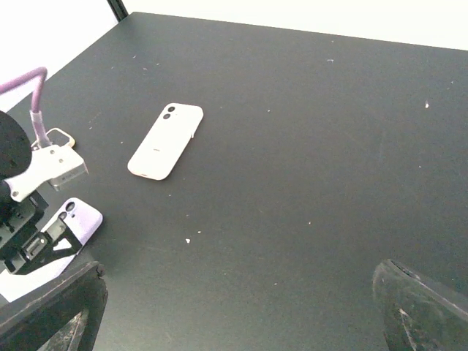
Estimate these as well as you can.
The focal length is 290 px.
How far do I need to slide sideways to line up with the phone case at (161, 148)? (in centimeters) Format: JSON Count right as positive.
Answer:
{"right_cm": -12.1}
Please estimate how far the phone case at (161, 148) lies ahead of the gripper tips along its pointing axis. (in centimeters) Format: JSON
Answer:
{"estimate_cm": 36.1}
